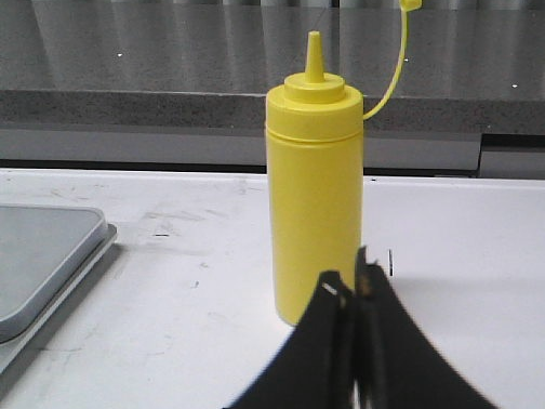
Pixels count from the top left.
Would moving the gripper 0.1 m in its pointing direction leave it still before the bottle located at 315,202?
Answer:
Yep
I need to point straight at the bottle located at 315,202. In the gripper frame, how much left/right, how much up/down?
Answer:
0.022 m left; 0.067 m down
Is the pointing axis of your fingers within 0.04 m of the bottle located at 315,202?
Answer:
Nope
